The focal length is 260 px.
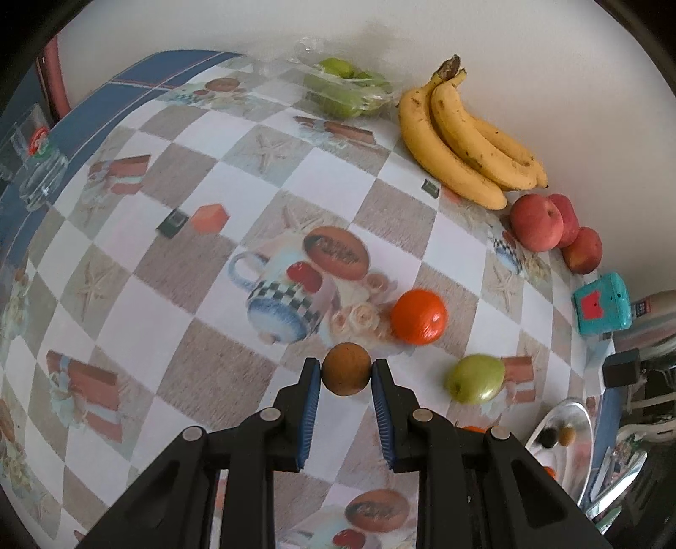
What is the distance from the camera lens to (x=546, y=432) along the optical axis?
7.45 inches

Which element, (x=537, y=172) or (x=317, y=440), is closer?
(x=317, y=440)

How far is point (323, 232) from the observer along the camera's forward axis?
19.8 cm

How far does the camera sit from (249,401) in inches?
5.88

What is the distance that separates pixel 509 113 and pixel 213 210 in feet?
1.280

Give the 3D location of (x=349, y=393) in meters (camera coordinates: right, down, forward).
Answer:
(0.003, 0.048, 0.124)

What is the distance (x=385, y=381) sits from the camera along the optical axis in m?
0.097

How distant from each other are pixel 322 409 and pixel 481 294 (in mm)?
174

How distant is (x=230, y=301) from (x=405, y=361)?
0.132 m

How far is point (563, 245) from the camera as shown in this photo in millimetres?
278

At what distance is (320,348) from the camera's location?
0.565ft

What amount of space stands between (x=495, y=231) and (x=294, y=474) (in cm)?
30.7

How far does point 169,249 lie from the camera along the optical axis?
0.533 ft

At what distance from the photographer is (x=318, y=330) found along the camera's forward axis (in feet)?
0.577

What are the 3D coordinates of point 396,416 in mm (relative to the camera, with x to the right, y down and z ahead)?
(17, 38, 75)

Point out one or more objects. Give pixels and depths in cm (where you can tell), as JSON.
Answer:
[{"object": "small brown fruit", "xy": [347, 368], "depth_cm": 11.6}, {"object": "clear glass", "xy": [36, 168]}, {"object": "tablecloth", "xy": [211, 372], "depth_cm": 14.8}]

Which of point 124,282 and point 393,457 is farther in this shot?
point 124,282

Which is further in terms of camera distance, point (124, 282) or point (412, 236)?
point (412, 236)
